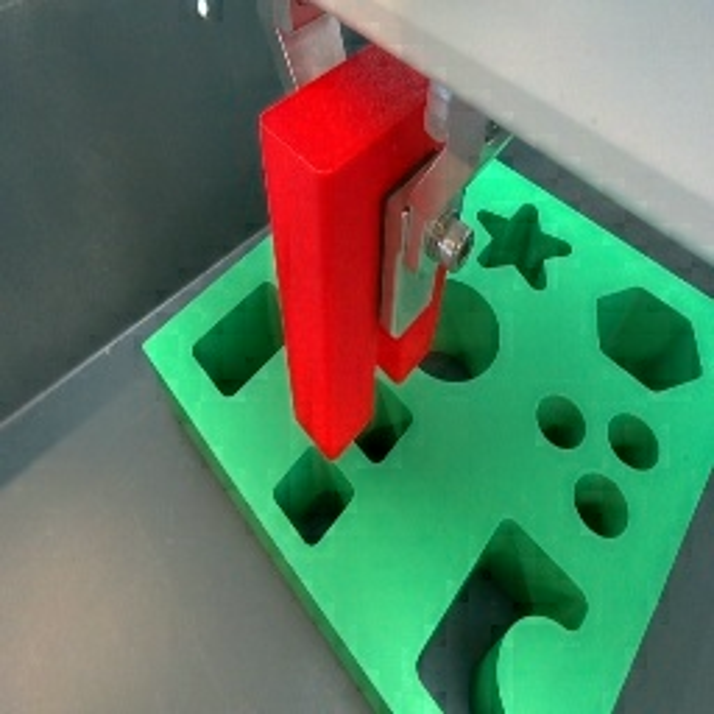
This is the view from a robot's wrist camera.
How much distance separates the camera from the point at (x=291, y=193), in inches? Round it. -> Approximately 4 in.
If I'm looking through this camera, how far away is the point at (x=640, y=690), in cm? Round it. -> 19 cm, roughly.
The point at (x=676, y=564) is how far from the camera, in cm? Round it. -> Looks like 22 cm.
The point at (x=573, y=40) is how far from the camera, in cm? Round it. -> The depth is 6 cm.
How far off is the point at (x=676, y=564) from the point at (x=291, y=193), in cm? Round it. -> Somewhere around 24 cm.
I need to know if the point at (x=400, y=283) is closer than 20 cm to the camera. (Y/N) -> Y
